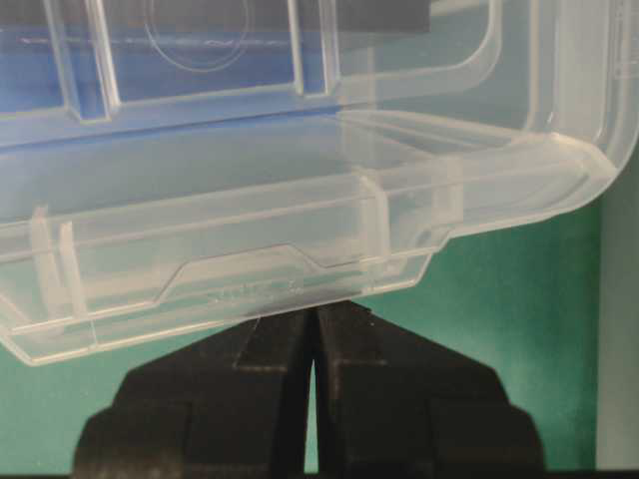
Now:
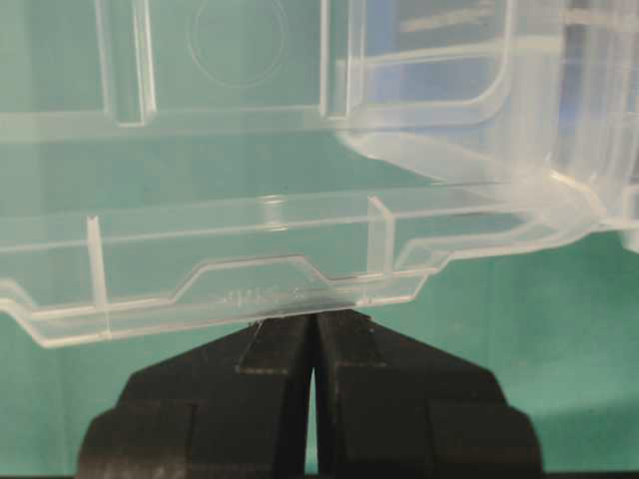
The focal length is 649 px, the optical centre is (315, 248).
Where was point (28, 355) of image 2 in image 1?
out of view
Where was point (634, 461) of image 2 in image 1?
out of view
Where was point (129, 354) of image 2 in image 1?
out of view
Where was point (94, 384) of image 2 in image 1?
out of view
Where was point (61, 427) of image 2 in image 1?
out of view
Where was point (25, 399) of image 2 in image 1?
out of view
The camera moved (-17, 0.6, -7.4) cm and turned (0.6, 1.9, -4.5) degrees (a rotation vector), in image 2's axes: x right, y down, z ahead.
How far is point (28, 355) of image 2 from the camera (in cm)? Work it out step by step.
Match in image 1: out of view, so can't triangulate
Depth by eye ≈ 32.0 cm
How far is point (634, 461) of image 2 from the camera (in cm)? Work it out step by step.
Match in image 1: out of view, so can't triangulate
Depth by eye ≈ 45.3 cm
